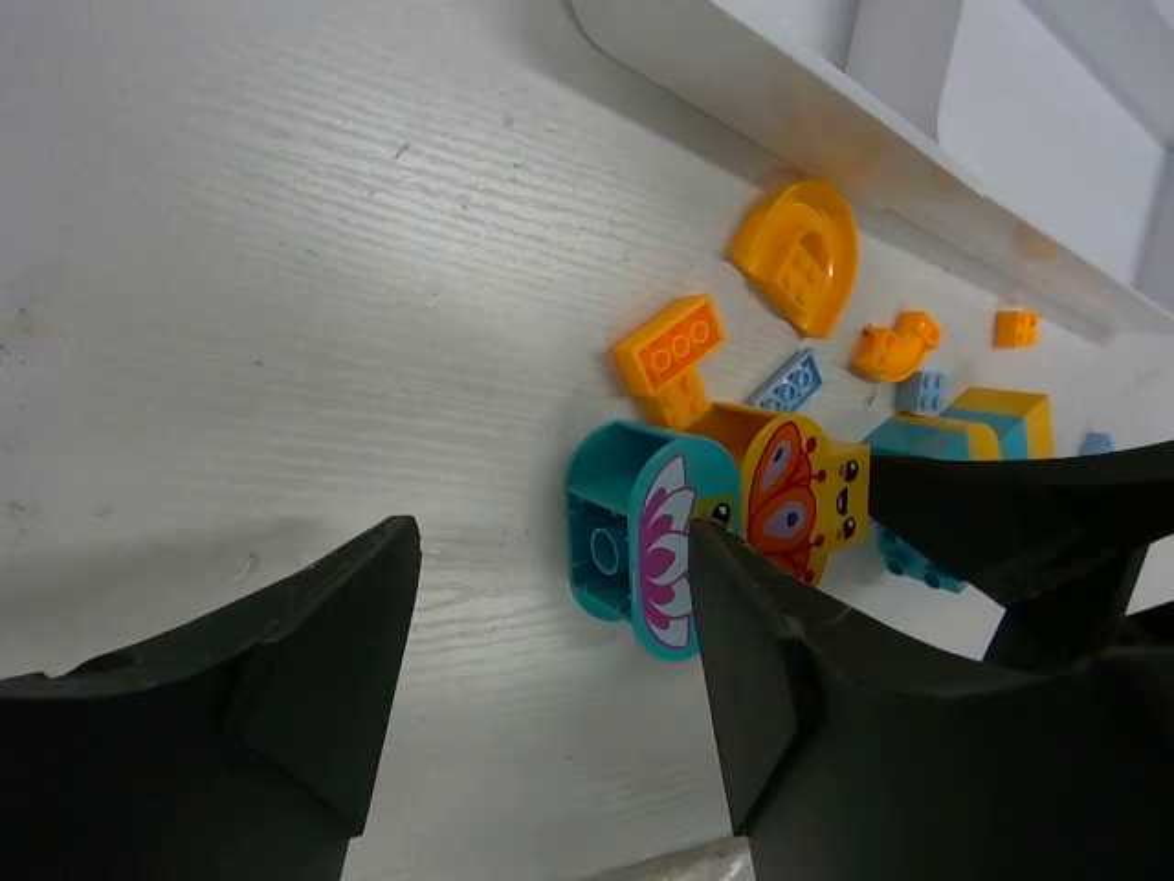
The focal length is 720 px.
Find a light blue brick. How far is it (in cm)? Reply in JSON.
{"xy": [923, 393], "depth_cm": 27.7}
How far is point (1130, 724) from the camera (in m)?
0.03
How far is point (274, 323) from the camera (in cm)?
15.5
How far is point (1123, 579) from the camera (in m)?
0.20
